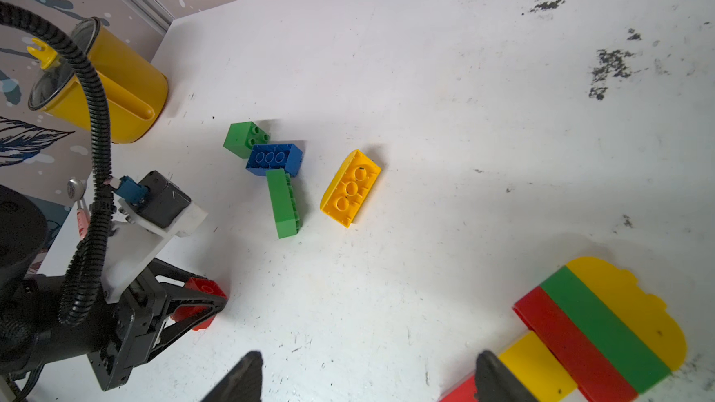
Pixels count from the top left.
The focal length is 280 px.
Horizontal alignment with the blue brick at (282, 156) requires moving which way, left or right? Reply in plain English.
The blue brick at (282, 156) is positioned to the gripper's left.
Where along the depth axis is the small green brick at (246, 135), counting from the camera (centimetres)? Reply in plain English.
Seen from the camera, the small green brick at (246, 135) lies at a depth of 34.2 centimetres.
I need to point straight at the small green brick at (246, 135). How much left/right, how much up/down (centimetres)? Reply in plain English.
The sideways and vertical offset from the gripper's axis to the small green brick at (246, 135) is 15.4 centimetres left and 1.1 centimetres up.
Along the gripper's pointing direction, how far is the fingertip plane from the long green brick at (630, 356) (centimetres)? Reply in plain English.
Projected onto the approach axis, the distance from the fingertips to the long green brick at (630, 356) comes to 3.4 centimetres.
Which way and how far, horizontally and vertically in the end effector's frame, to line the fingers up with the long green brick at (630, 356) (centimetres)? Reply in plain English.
To center the long green brick at (630, 356) on the tool axis, the gripper moves 13.5 centimetres right and 4.1 centimetres down.
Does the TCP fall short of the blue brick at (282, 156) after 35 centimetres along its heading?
No.
